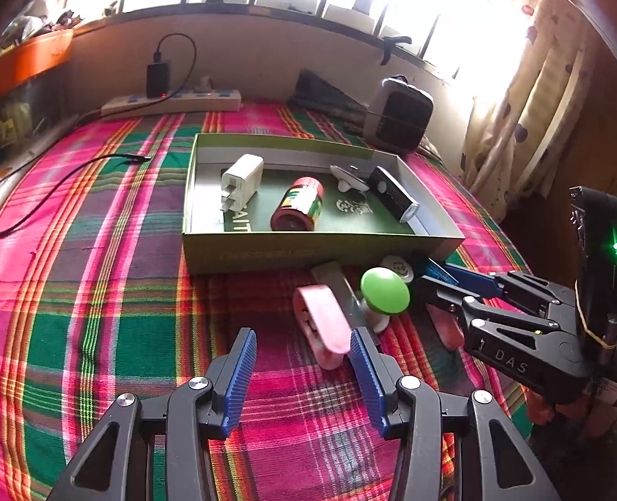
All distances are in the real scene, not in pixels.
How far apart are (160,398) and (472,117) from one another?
751 mm

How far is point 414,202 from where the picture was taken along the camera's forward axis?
0.24 metres

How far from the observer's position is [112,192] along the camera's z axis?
0.18 m

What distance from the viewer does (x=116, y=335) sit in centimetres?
10.8

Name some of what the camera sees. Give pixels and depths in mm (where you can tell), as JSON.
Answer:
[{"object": "black cable", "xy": [58, 185]}, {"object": "pink clip", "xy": [323, 322], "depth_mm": 129}, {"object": "white round lid", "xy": [397, 269]}, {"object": "power strip", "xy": [171, 102], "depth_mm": 328}, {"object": "green-topped knob", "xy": [385, 291], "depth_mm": 145}, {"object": "plaid cloth", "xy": [96, 318], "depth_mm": 110}]

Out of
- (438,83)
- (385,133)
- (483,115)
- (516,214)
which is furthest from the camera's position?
(516,214)

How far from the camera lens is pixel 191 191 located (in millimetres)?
177

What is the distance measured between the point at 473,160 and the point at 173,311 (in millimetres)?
700

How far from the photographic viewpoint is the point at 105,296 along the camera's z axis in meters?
0.12

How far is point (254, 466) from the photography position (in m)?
0.09

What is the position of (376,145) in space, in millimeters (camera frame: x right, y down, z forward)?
(122, -190, 419)

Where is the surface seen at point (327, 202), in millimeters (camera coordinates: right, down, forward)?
(18, -46, 242)

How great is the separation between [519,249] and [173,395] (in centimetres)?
115.4

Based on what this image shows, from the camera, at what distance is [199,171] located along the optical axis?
22.6cm

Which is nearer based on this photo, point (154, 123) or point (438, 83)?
point (154, 123)

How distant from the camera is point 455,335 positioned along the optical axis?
160mm

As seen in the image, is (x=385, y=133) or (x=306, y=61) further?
(x=306, y=61)

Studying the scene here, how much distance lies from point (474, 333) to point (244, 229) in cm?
16.8
